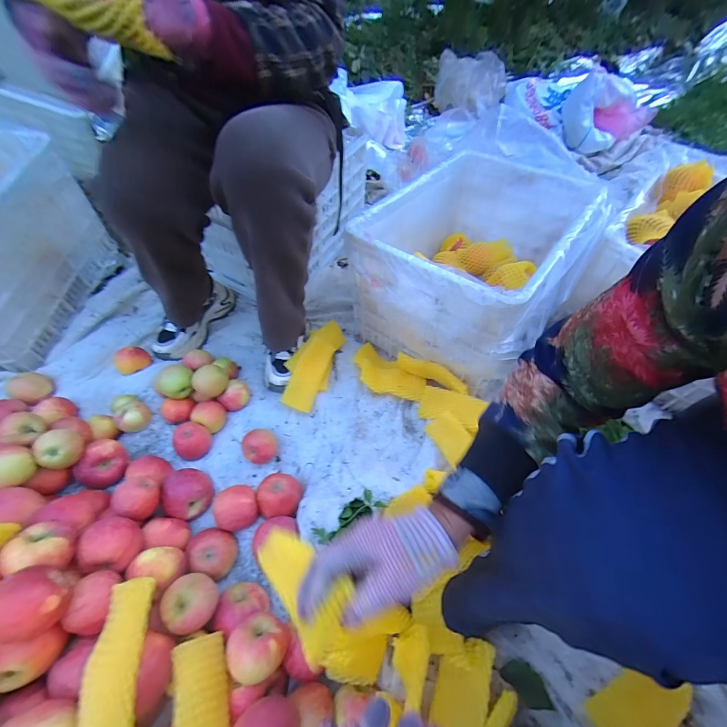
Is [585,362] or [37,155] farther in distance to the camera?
[37,155]

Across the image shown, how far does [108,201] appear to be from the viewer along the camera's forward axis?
0.44 m

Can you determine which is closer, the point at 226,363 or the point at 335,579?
the point at 335,579

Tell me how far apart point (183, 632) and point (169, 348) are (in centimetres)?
55.2

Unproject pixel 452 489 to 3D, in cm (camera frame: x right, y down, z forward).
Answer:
(8.7, 12.4, 33.2)

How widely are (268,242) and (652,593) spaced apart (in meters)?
0.52

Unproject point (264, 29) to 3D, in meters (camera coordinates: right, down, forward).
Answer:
(-0.126, -0.424, 0.431)

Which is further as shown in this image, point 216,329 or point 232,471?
point 216,329

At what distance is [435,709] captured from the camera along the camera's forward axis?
0.43 meters

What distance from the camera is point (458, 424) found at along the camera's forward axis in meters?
0.62

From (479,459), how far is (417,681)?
0.30m

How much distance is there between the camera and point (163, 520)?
538mm

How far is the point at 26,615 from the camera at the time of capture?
35.7 cm

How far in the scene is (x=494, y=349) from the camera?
592 millimetres

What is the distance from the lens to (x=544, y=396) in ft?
1.10

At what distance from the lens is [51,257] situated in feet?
2.55

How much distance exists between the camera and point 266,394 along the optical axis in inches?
29.57

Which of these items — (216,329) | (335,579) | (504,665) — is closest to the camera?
(335,579)

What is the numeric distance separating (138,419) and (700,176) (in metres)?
1.40

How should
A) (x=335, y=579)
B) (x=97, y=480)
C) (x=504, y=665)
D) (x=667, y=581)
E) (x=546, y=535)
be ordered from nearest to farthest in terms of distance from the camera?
(x=667, y=581) < (x=546, y=535) < (x=335, y=579) < (x=504, y=665) < (x=97, y=480)

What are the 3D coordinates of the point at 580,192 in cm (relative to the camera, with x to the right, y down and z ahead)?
(53.7, -42.3, 84.0)

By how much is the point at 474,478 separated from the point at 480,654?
0.30 meters

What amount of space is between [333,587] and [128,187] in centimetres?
51.7
